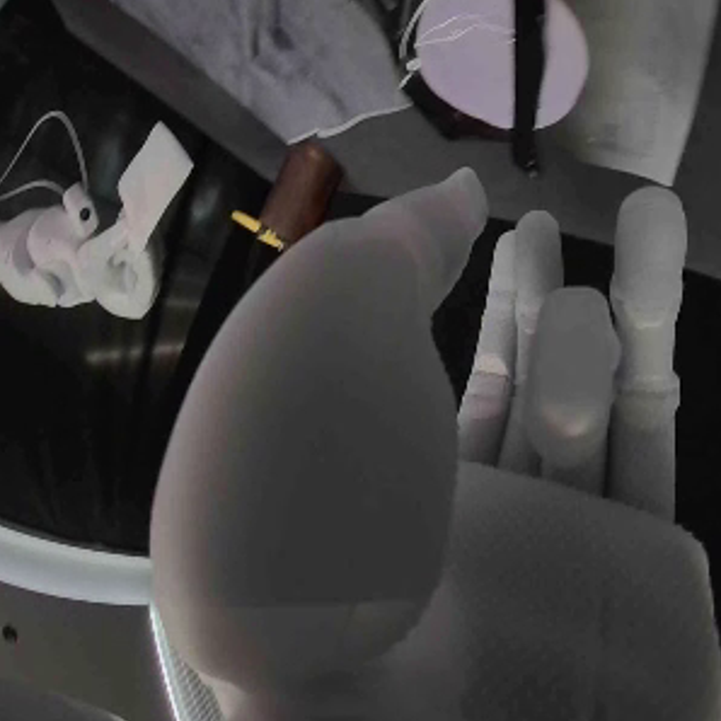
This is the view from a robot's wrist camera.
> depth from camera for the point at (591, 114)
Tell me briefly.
The point at (591, 114) sits 12 cm from the camera.
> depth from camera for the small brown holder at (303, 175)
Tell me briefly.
The small brown holder at (303, 175) sits 40 cm from the camera.
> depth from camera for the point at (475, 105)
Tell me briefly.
The point at (475, 105) sits 15 cm from the camera.
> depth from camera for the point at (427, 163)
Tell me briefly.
The point at (427, 163) sits 28 cm from the camera.
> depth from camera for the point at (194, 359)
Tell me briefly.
The point at (194, 359) sits 136 cm from the camera.
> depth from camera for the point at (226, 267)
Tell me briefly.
The point at (226, 267) sits 133 cm from the camera.
